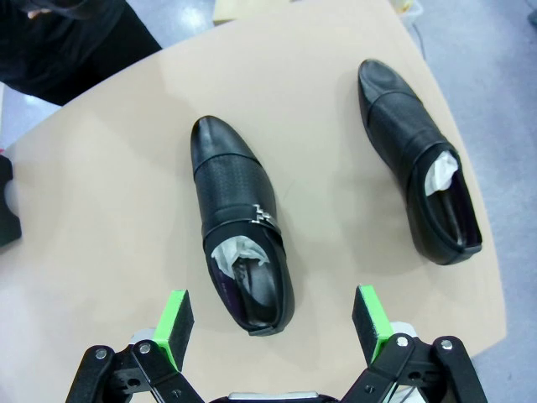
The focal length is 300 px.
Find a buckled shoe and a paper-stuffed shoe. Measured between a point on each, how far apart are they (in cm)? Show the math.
Buckled shoe: at (239, 227), depth ≈ 29.5 cm
Paper-stuffed shoe: at (419, 185), depth ≈ 28.1 cm
Offset in the image plane ≈ 18.6 cm
Depth offset = 29.5 - 28.1 = 1.4 cm
Distance = sqrt(offset in the image plane^2 + depth offset^2) = sqrt(18.6^2 + 1.4^2) = 18.7 cm
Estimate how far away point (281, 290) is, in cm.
30.0
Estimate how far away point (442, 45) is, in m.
1.253
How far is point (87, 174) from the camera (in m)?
0.420
